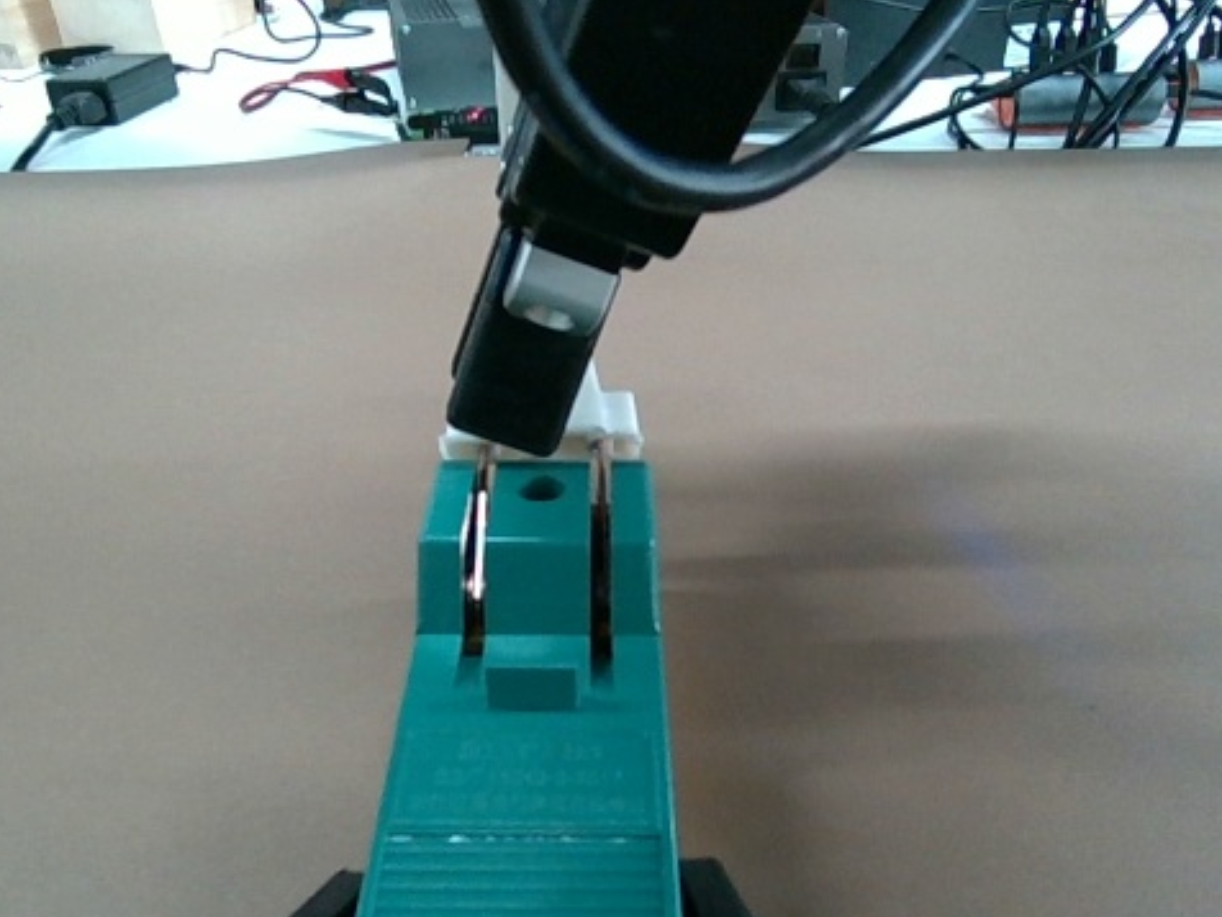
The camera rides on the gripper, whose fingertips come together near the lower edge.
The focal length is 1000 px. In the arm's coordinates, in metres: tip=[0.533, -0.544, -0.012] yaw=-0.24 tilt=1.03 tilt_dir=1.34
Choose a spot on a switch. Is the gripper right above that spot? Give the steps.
Switch: at (519, 782)
Where the gripper would land: (528, 908)
Error right in the picture ≈ 0.000 m
Error up in the picture ≈ -0.001 m
Picture right, in the arm's axes = (cos(yaw), sin(yaw)) = (cos(-0.24), sin(-0.24)) = (0.971, -0.238)
Picture up, in the arm's axes = (-sin(yaw), cos(yaw)) = (0.238, 0.971)
Move = error right * picture right + error up * picture up = 0.000 * (0.971, -0.238) + (-0.001) * (0.238, 0.971) = (0.000, -0.001) m
Target = tip + move = (0.533, -0.544) + (0.000, -0.001) = (0.533, -0.545) m
Distance to move = sqrt(0.000^2 + (-0.001)^2) = 0.001 m
Lined up (within 0.02 m)? 0.001 < 0.02, so yes
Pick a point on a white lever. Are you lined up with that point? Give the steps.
White lever: at (622, 427)
Where the gripper would land: (528, 908)
Error right in the picture ≈ 0.018 m
Error up in the picture ≈ 0.075 m
Picture right, in the arm's axes = (cos(yaw), sin(yaw)) = (cos(-0.24), sin(-0.24)) = (0.971, -0.238)
Picture up, in the arm's axes = (-sin(yaw), cos(yaw)) = (0.238, 0.971)
Move = error right * picture right + error up * picture up = 0.018 * (0.971, -0.238) + 0.075 * (0.238, 0.971) = (0.035, 0.069) m
Target = tip + move = (0.533, -0.544) + (0.035, 0.069) = (0.568, -0.475) m
Distance to move = sqrt(0.035^2 + 0.069^2) = 0.077 m
Lined up (within 0.02 m)? 0.077 >= 0.02, so no
